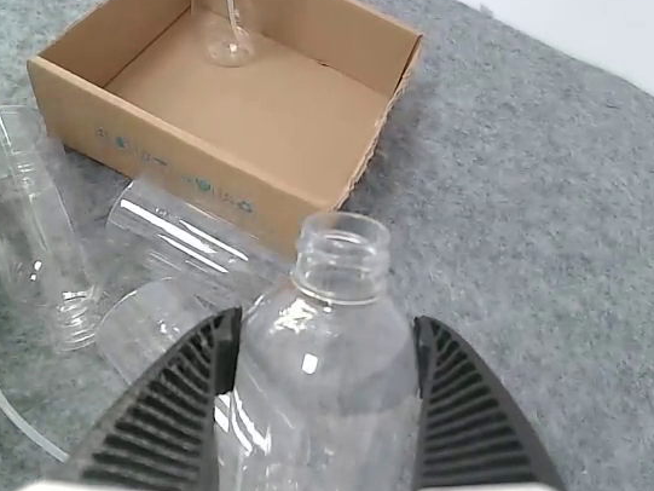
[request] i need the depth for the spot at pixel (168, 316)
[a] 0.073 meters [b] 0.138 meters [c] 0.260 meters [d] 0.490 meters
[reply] [c] 0.260 meters
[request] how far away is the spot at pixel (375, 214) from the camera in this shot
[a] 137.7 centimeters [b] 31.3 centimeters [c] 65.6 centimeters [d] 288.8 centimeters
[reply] [b] 31.3 centimeters
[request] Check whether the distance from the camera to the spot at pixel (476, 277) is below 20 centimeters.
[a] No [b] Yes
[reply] [a] No
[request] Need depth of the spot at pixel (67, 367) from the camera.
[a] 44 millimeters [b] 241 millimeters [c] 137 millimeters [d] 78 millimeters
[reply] [b] 241 millimeters
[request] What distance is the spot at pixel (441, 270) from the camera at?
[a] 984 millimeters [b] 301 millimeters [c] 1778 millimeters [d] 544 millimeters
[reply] [b] 301 millimeters
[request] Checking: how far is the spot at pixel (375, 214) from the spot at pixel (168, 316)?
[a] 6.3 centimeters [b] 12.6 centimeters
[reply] [b] 12.6 centimeters
